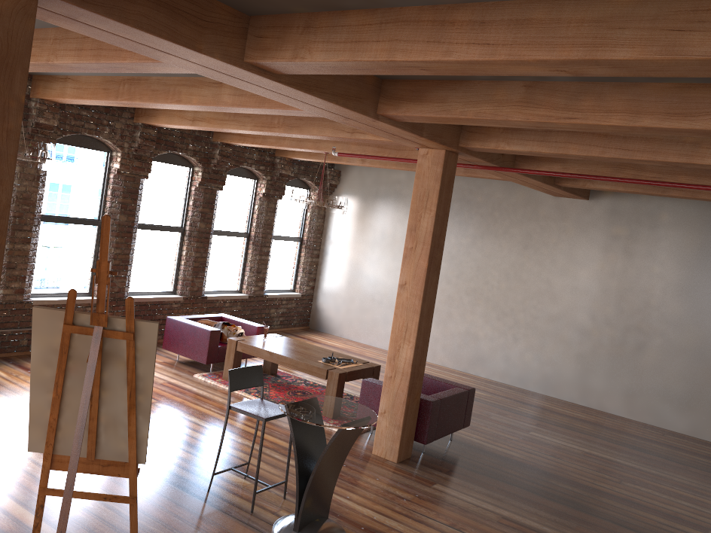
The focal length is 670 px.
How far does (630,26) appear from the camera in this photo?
8.70 feet

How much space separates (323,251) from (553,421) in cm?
563

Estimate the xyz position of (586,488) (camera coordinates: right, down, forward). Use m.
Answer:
(2.28, 2.19, 6.71)

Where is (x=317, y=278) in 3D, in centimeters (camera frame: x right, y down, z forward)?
(-74, 22, 1302)

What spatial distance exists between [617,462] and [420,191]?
156 inches

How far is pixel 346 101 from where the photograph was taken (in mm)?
4717

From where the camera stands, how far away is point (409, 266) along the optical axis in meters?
6.54

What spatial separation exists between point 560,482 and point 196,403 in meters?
3.93

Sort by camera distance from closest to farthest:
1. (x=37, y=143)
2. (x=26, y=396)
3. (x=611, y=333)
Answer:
1. (x=37, y=143)
2. (x=26, y=396)
3. (x=611, y=333)

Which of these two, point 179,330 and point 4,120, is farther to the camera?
point 179,330

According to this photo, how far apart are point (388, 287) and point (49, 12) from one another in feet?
30.7

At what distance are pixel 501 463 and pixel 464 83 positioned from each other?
4.19 metres

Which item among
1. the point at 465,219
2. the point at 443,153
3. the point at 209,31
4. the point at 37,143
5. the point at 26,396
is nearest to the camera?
the point at 209,31

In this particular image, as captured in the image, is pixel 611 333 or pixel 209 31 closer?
pixel 209 31

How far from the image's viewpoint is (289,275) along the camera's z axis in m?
12.6

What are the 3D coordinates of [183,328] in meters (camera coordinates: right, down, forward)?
(-2.27, 0.82, 8.83)

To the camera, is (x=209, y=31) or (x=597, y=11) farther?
(x=209, y=31)

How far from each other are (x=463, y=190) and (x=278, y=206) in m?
3.33

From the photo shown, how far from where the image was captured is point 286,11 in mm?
3616

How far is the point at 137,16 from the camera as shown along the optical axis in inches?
126

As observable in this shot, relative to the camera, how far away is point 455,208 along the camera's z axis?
1141 centimetres

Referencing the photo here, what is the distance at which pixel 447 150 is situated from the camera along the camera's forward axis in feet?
20.9

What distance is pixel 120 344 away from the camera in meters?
3.84
